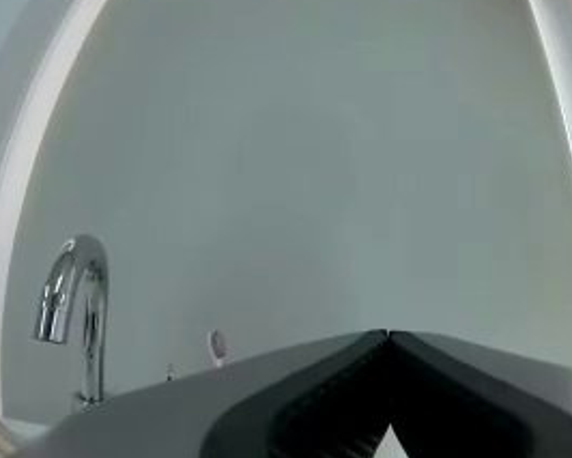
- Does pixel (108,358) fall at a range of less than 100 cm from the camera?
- yes
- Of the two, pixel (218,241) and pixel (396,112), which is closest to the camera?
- pixel (218,241)
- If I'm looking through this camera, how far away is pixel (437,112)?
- 73 cm
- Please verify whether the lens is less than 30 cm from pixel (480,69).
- no
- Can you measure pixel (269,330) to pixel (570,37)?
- 148 cm
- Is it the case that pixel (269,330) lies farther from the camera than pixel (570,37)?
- no
